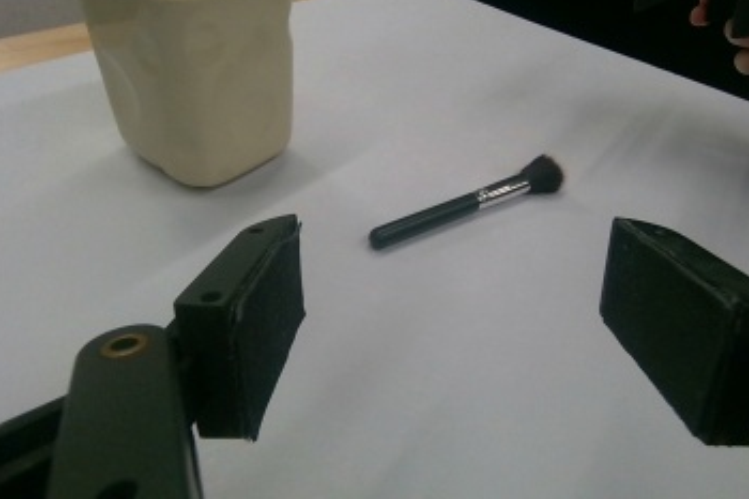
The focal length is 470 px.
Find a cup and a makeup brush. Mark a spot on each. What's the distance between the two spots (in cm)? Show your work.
Cup: at (191, 41), depth ≈ 20.5 cm
Makeup brush: at (540, 178), depth ≈ 30.8 cm
Gap in the image plane ≈ 19.0 cm
Depth gap = 30.8 − 20.5 = 10.3 cm
Total distance = √(gap in the image plane² + depth gap²) = √(19.0² + 10.3²) = 21.6 cm
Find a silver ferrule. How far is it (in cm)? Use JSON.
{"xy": [512, 187], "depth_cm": 30.1}
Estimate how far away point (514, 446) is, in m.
0.190
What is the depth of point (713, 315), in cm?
7.3
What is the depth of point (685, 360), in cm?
7.9
